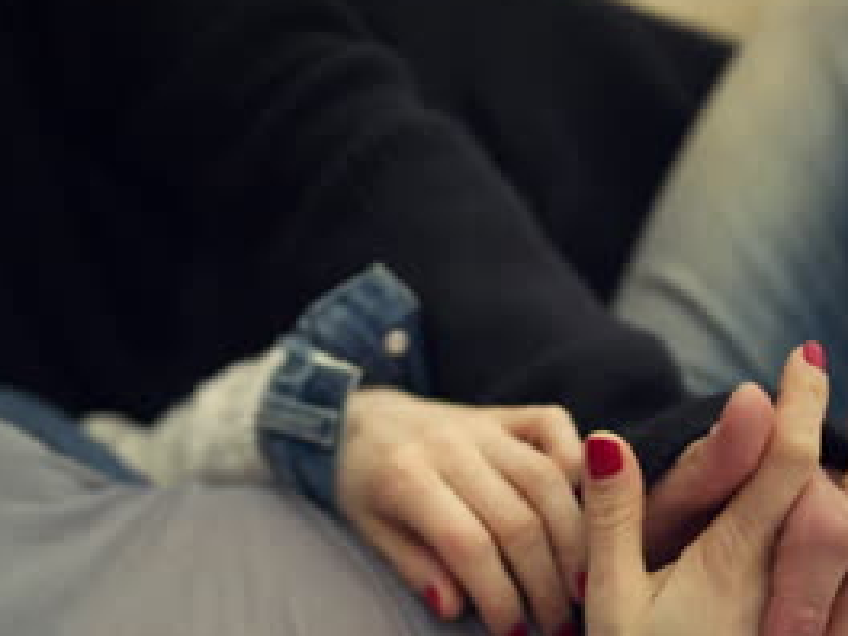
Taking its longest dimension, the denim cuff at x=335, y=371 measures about 11.0 cm.
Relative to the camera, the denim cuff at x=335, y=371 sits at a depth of 56.4 cm.
